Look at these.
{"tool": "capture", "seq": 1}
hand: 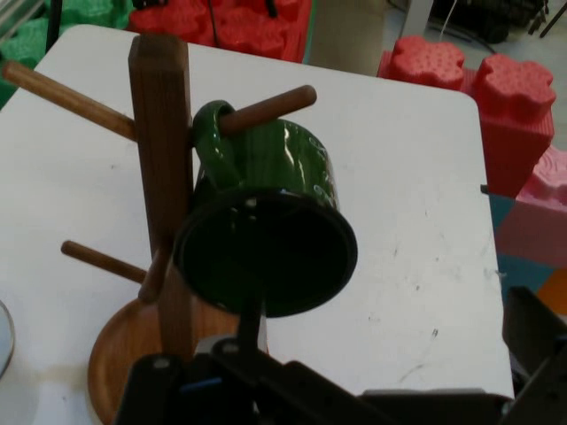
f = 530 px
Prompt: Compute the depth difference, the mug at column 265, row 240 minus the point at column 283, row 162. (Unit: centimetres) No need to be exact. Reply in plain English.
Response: It's 5 centimeters deeper.

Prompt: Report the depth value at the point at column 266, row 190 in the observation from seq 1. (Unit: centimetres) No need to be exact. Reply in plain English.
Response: That's 24 centimeters.

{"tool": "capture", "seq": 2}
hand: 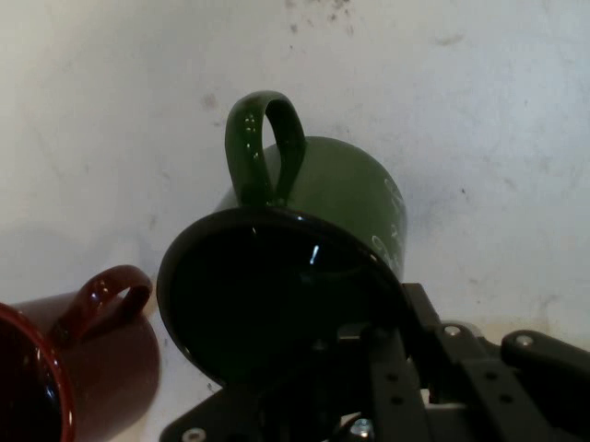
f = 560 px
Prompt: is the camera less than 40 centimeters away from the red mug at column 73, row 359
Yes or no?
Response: Yes

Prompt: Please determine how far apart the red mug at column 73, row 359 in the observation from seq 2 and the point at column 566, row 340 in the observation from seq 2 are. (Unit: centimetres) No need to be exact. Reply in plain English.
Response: 23 centimeters

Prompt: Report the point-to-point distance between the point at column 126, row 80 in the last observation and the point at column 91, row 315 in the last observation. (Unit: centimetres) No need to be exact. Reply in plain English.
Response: Roughly 14 centimeters.

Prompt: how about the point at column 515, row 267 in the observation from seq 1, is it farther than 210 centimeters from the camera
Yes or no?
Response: No

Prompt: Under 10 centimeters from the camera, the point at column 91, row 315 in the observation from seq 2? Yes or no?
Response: No

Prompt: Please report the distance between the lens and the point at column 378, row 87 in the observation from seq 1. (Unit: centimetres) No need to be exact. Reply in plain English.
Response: About 77 centimeters.

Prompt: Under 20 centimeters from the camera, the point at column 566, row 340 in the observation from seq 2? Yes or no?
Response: No

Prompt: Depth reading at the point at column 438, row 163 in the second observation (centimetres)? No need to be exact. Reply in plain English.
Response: About 28 centimeters.

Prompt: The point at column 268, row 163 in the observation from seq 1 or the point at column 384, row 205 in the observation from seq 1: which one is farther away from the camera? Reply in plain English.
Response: That's the point at column 384, row 205 in the observation from seq 1.

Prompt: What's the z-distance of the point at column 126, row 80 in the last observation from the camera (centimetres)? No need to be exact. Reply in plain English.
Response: Depth: 33 centimeters.

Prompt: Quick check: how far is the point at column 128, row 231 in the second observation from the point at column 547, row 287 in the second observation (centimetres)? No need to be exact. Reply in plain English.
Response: My estimate is 23 centimeters.

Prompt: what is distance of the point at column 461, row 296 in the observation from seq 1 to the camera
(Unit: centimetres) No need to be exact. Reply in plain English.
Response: About 54 centimeters from the camera.

